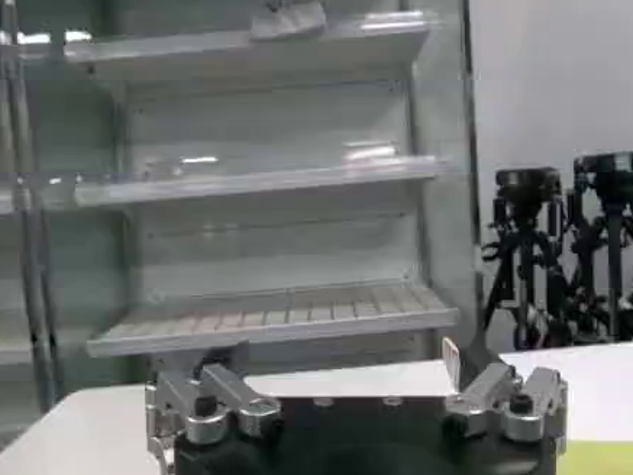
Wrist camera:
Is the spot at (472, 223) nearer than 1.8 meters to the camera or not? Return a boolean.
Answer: True
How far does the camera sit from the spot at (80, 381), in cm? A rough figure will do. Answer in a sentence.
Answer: The spot at (80, 381) appears at a camera distance of 113 centimeters.
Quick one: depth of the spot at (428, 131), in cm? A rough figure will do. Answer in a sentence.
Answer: From where the picture was taken, the spot at (428, 131) is about 131 centimeters away.
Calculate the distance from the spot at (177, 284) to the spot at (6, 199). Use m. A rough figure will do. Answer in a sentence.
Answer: Going straight from the spot at (177, 284) to the spot at (6, 199) covers 0.58 meters.
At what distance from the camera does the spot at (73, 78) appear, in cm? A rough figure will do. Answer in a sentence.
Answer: The spot at (73, 78) has a depth from the camera of 121 centimeters.
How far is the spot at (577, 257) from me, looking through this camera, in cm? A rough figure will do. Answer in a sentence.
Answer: The spot at (577, 257) has a depth from the camera of 130 centimeters.
